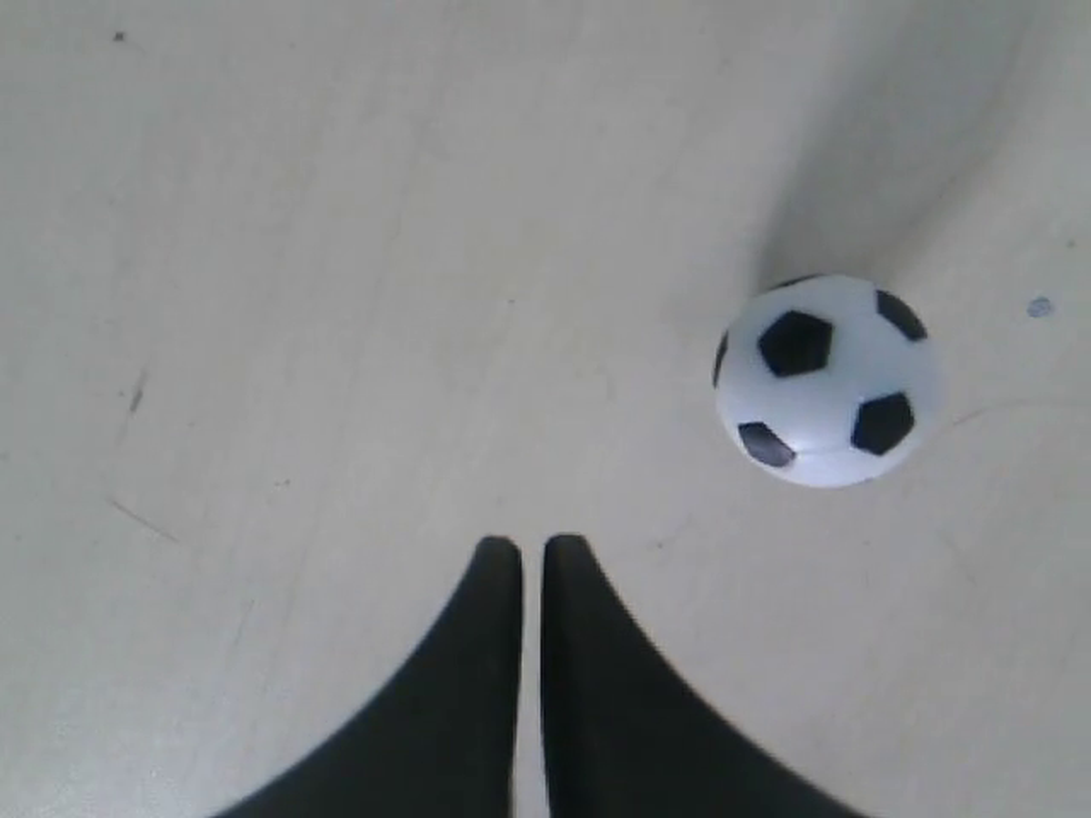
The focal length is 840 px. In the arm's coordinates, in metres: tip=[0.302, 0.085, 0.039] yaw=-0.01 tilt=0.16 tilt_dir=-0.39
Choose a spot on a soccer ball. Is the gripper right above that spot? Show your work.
Soccer ball: pixel (827, 367)
Going straight down, the gripper lands at: (503, 451)
Offset right in the image: about 0.046 m
Offset up in the image: about 0.027 m
Image right, in the arm's axes = (cos(yaw), sin(yaw)) = (cos(-0.01), sin(-0.01)) = (1.000, -0.010)
Image up, in the arm's axes = (-sin(yaw), cos(yaw)) = (0.010, 1.000)
Move = offset right * image right + offset up * image up = 0.046 * (1.000, -0.010) + 0.027 * (0.010, 1.000) = (0.046, 0.027) m
Target = tip + move = (0.302, 0.085) + (0.046, 0.027) = (0.348, 0.112) m
Distance to move = sqrt(0.046^2 + 0.027^2) = 0.053 m
Lined up (within 0.02 m)? 0.053 >= 0.02, so no
